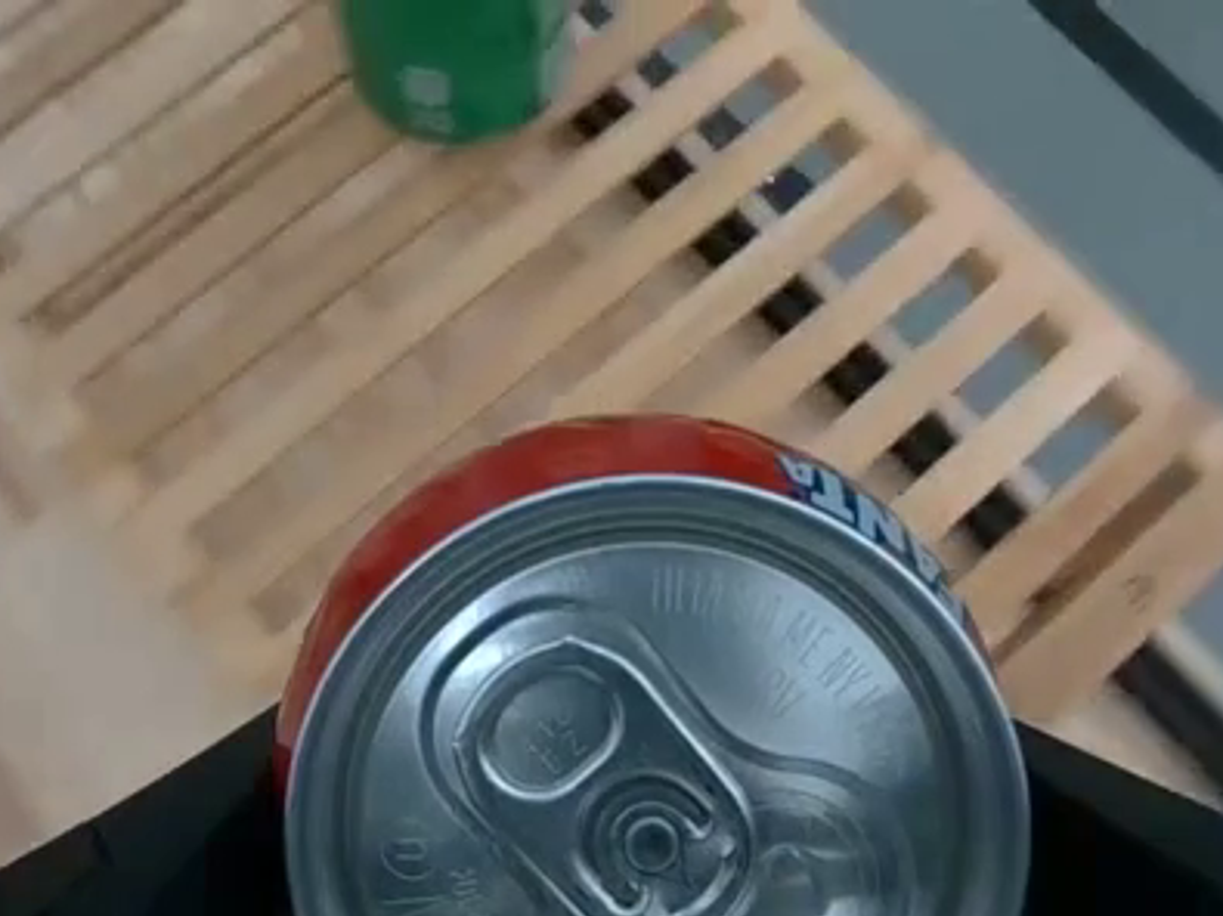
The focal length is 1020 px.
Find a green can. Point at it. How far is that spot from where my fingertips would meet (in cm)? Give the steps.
Where the fingertips would meet: at (643, 736), depth ≈ 10.9 cm
Green can: at (459, 60), depth ≈ 25.1 cm
Ahead = object depth - fingertip depth = 25.1 - 10.9 = 14.2 cm
Right of the fingertips ≈ -3.2 cm
Down from the fingertips ≈ -14.4 cm
Distance = √(ahead² + right² + down²) = √(14.2² + (-3.2)² + (-14.4)²) = 20.5 cm
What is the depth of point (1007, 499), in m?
0.281
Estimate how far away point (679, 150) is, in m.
0.298
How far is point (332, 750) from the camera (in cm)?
7.6
